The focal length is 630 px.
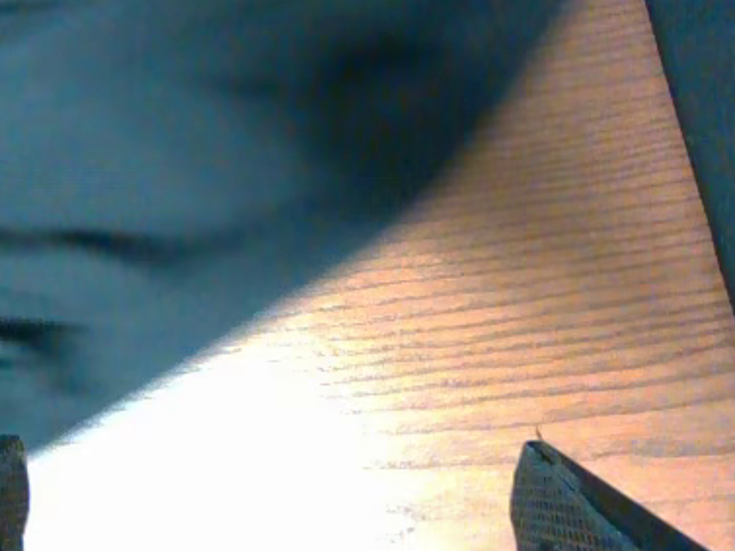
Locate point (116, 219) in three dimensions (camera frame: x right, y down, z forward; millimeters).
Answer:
(-89, -20, 214)

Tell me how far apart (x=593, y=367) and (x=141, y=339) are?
0.515 feet

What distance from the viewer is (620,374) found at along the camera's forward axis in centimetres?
23.2

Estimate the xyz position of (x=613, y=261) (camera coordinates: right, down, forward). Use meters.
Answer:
(0.083, -0.005, 0.232)

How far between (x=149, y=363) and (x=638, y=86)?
19.6 centimetres

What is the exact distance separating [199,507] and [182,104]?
143 mm

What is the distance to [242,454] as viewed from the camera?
0.720 feet

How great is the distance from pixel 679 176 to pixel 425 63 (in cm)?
9.5

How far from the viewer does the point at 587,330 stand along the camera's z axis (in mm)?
231

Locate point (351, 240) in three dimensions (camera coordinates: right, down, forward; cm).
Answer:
(-0.6, -1.2, 22.3)

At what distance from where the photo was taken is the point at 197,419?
0.22 metres

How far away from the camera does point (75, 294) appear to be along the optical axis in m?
0.21

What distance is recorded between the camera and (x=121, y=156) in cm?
21.5

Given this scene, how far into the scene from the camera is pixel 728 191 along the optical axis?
0.761 ft

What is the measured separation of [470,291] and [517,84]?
0.07 m

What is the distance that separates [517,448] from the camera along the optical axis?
22.9cm

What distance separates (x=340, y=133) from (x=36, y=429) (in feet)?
0.50

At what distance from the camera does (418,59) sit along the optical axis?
225 mm
